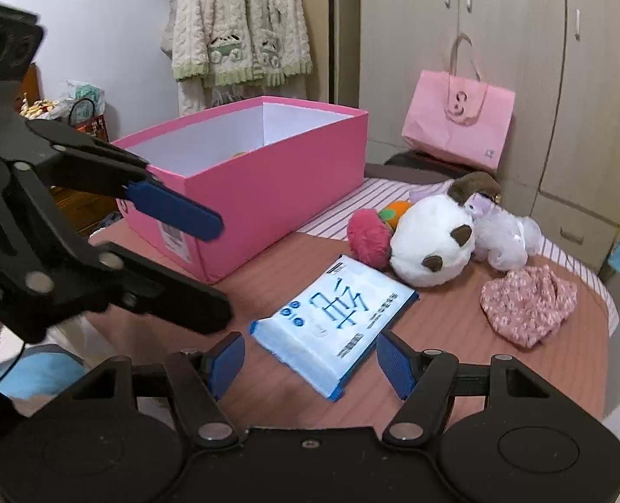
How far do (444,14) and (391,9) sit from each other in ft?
0.609

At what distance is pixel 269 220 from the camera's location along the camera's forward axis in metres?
0.323

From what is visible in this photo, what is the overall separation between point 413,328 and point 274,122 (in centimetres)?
41.0

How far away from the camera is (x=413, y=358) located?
101 mm

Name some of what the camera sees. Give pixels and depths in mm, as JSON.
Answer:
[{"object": "blue tissue pack", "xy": [336, 319], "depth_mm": 239}, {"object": "floral cloth", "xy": [527, 302], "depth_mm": 232}, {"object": "pink pompom", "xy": [368, 239], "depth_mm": 288}, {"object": "purple plush", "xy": [501, 228], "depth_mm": 278}, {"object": "cardigan", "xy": [240, 24], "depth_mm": 944}, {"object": "pink box", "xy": [262, 184], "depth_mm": 294}]

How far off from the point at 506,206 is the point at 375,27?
772 mm

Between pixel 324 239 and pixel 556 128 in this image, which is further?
pixel 556 128

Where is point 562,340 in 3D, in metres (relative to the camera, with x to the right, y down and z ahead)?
(0.240, 0.081, 0.230)

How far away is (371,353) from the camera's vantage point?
0.231 meters

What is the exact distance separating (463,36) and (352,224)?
921 millimetres

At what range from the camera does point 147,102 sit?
139.8cm

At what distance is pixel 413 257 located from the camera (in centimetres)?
26.4

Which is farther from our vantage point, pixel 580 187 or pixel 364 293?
pixel 580 187

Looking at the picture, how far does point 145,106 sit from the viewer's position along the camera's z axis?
139.5cm

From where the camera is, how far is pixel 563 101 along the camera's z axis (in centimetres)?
67.8

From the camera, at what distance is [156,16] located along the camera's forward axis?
1178 mm

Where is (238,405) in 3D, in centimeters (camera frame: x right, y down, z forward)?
(-4.8, 10.3, 19.6)

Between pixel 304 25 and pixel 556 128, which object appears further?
pixel 304 25
